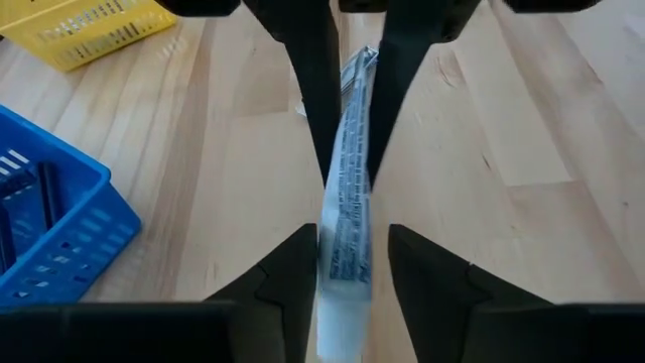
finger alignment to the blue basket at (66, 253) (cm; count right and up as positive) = [-14.6, -3.6]
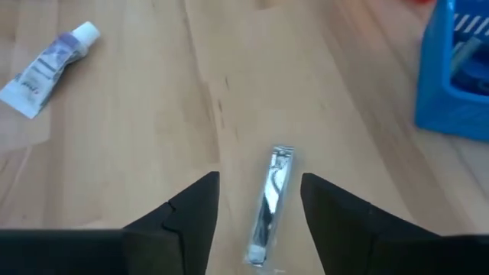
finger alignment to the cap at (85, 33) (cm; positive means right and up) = [-15.7, 6.7]
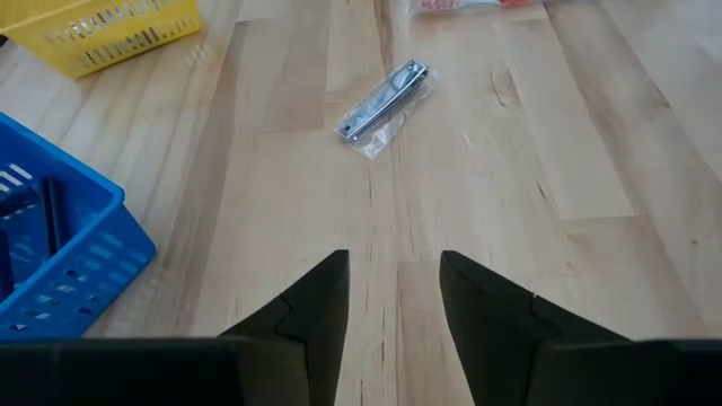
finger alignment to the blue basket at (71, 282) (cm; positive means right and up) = [-14.7, -3.6]
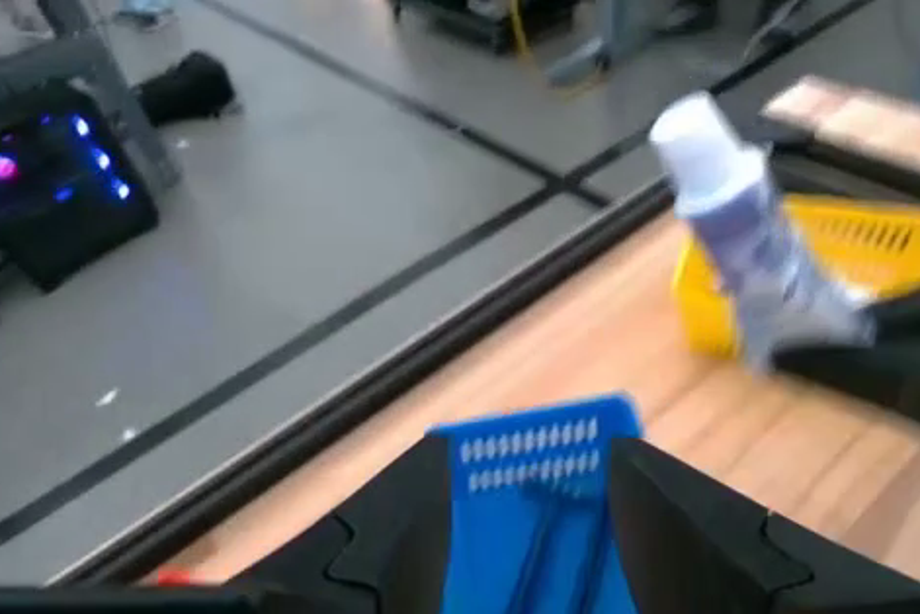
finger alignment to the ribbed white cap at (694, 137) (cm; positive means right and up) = [4.2, 5.3]
